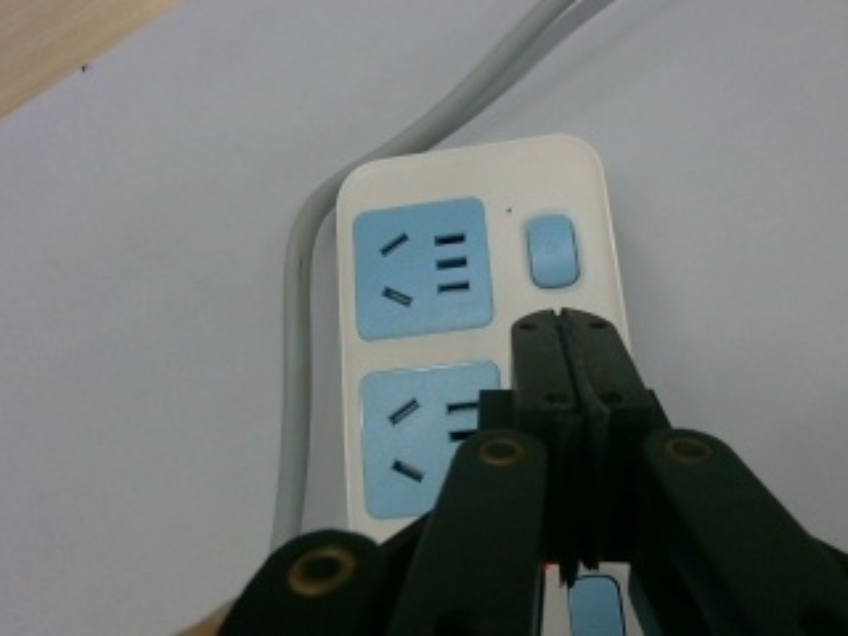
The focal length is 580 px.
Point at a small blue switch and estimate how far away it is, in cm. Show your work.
Position in the image: (552, 245)
Edges: (548, 215), (556, 286)
Size in pixels = √((556 − 548)² + (286 − 215)²) = 71 px
True size ≈ 1.8 cm
Depth = focal length × true size / size in pixels = 580 × 1.8 / 71 = 14.7 cm
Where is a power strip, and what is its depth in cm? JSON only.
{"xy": [475, 226], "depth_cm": 14.6}
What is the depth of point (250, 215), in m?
0.187
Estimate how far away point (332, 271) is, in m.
0.177
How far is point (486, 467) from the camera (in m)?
0.069
